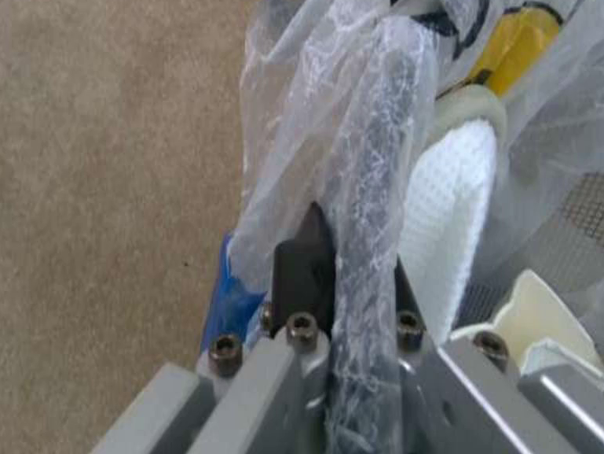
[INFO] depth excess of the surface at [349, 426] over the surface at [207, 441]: 2 cm
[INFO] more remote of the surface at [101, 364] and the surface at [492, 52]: The surface at [101, 364]
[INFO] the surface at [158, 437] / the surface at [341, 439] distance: 4 cm
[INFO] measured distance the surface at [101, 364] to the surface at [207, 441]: 35 cm
